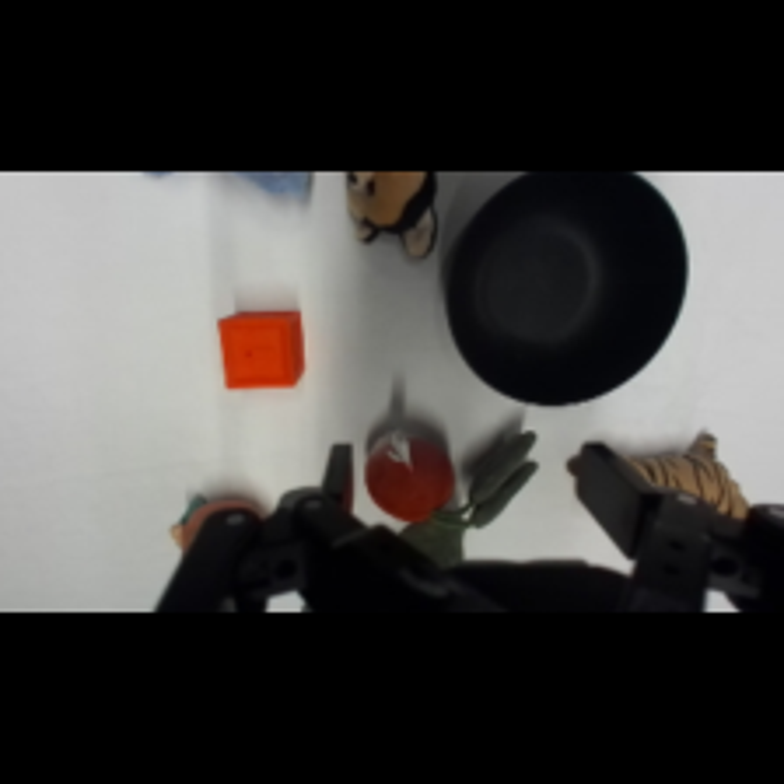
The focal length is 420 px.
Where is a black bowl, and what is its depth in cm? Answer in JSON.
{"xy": [565, 288], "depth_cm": 36.7}
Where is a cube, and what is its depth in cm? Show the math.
Position in the image: (260, 348)
Edges: (262, 316), (262, 386)
Size in pixels = 386 − 316 = 70 px
Real size ≈ 5.6 cm
Depth = focal length × real size / size in pixels = 420 × 5.6 / 70 = 33.6 cm
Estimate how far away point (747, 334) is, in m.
0.383
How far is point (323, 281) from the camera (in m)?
0.366
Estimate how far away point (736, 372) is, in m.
0.394
